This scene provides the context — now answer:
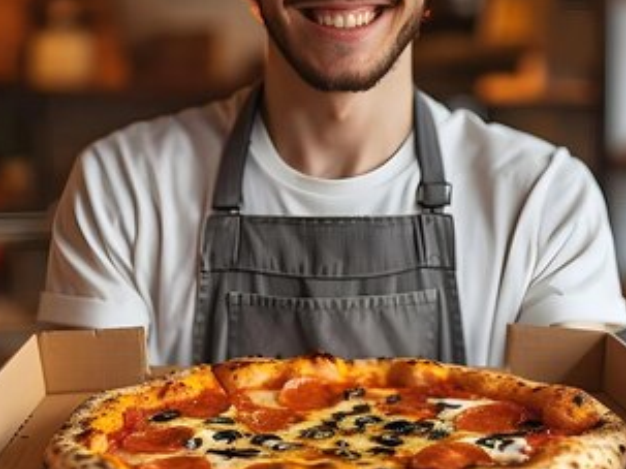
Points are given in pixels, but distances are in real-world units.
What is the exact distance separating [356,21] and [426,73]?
4172 mm

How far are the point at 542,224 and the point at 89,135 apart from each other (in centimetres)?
379

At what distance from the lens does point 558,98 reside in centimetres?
588

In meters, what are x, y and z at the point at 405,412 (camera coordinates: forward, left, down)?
(1.95, -0.14, 0.27)

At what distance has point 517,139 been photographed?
89.6 inches

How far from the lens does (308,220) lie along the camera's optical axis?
2.17m

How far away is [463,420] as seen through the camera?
1900mm

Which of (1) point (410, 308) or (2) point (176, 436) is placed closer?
(2) point (176, 436)

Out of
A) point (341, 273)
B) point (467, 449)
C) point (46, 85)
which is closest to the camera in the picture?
point (467, 449)

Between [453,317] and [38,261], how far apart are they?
9.47 ft

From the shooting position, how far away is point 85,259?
7.20ft

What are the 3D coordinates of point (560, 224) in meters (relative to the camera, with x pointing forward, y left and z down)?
(2.19, -0.42, -0.02)

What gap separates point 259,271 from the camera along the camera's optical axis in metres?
2.16

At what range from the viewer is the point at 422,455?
66.7 inches

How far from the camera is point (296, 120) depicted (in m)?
2.23

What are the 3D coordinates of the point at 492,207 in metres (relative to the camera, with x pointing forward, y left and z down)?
(2.20, -0.31, -0.05)

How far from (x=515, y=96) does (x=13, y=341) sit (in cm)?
271

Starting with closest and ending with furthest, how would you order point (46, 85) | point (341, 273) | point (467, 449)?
point (467, 449)
point (341, 273)
point (46, 85)

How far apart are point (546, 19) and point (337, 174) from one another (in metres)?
3.98

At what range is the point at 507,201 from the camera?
219 cm

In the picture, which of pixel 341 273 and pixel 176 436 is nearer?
pixel 176 436

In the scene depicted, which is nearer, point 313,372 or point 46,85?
point 313,372

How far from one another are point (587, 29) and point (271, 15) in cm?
421
